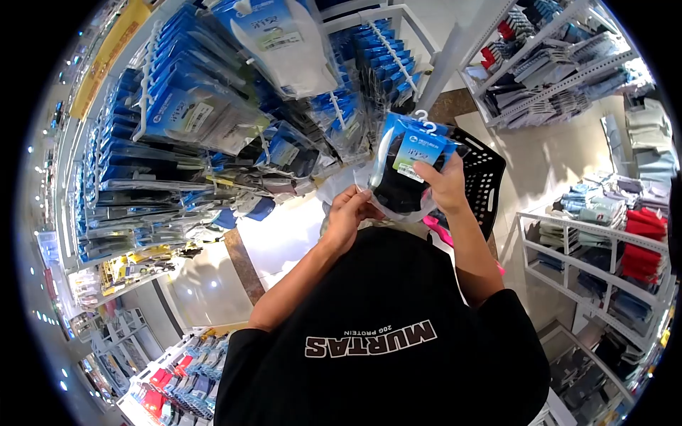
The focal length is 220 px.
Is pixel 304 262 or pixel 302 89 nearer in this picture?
pixel 302 89

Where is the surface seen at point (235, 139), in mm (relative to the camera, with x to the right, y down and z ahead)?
(-202, -149, 307)

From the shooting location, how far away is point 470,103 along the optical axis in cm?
139.6

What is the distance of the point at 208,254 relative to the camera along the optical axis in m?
1.780

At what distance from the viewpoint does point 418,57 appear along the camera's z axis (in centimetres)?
32.6

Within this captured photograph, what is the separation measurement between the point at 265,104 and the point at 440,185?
1.183 ft

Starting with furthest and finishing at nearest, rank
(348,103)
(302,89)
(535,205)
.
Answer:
(535,205) > (348,103) > (302,89)

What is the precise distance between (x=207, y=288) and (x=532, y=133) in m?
3.596

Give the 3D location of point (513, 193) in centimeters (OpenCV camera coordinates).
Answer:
(131.5, -27.9, 144.8)

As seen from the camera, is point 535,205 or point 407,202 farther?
point 535,205

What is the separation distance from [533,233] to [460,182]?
185.5cm

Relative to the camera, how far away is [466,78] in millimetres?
1287

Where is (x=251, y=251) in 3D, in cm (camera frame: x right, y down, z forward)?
(-91.6, 21.2, 177.2)

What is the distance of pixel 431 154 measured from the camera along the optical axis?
278 mm

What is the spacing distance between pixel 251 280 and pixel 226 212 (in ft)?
4.091

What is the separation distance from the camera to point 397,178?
35.4cm

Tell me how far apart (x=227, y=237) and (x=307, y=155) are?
5.634 ft

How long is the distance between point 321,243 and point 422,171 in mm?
203

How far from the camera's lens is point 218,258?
1.778 meters

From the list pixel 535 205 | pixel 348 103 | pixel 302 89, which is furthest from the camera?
pixel 535 205

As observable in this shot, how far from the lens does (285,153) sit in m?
0.449

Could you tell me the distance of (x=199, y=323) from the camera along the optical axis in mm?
2235
